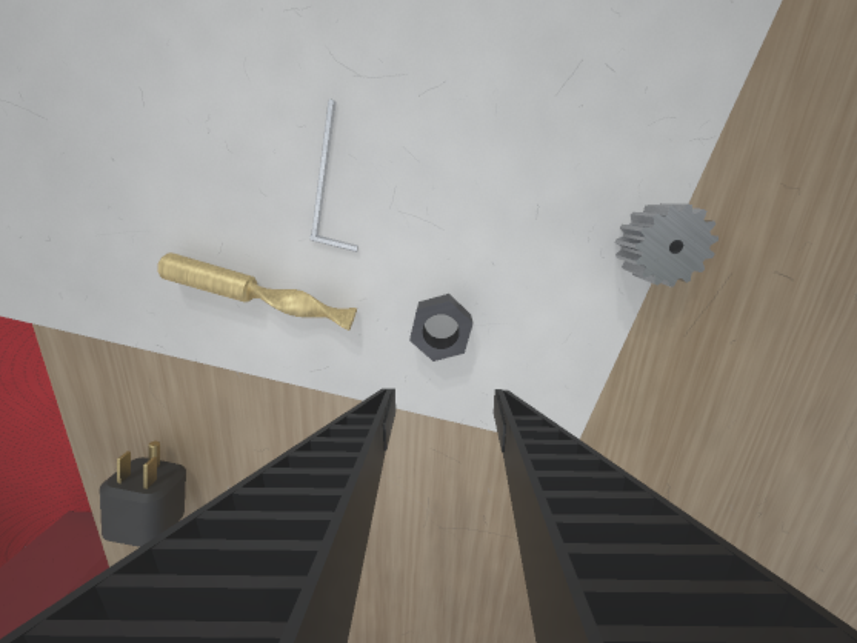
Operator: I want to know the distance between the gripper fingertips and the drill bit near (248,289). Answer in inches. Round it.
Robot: 4 in
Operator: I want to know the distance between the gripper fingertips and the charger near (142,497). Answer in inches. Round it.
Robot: 7 in
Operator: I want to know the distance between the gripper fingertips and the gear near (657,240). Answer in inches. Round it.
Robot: 4 in
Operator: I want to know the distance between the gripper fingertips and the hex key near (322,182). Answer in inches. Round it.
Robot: 4 in
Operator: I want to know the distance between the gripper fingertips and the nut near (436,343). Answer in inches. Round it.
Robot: 2 in
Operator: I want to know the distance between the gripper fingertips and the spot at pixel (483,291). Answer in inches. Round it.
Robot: 3 in
